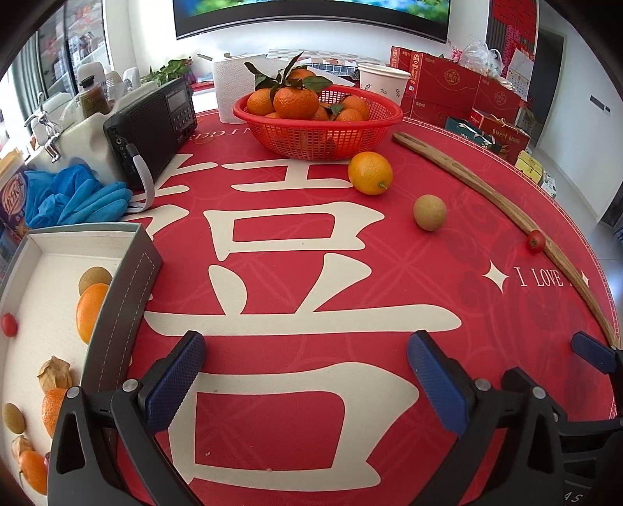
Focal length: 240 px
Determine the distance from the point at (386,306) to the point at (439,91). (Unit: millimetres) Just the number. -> 1357
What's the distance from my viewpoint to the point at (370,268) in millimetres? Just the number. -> 137
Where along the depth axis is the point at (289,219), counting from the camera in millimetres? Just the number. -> 161
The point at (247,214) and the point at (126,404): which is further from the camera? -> point at (247,214)
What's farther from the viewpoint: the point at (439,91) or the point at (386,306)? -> point at (439,91)
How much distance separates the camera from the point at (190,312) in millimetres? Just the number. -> 120
